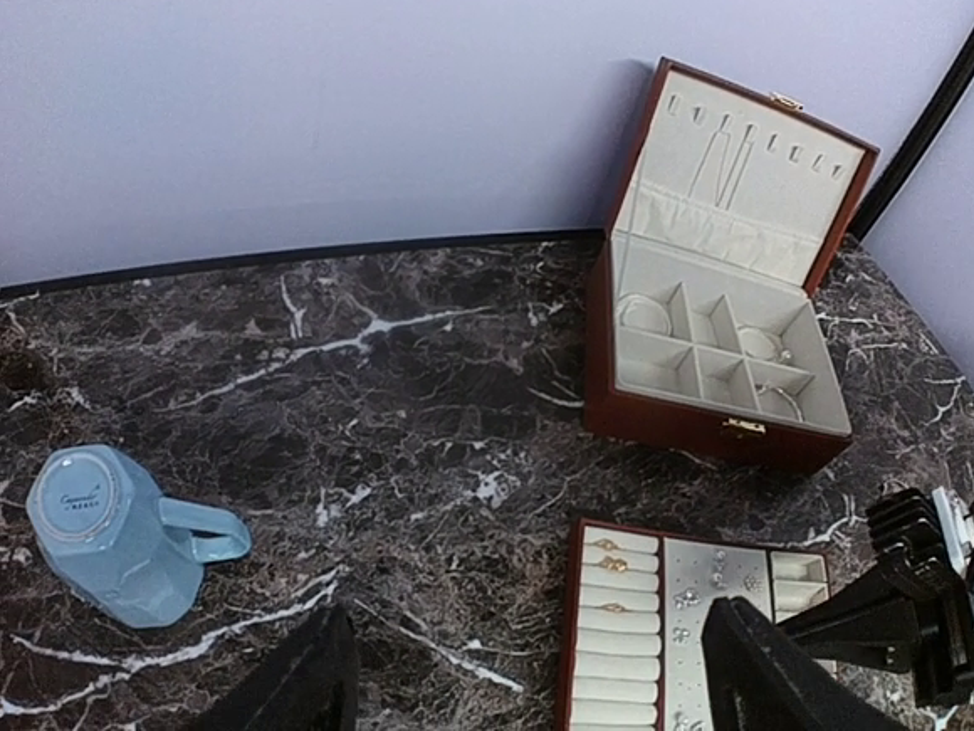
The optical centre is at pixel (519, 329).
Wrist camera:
With the camera at the origin and axes x right, y down, z forward, what are the coordinates of the blue cup in cm?
-18.3, 10.4, 21.7
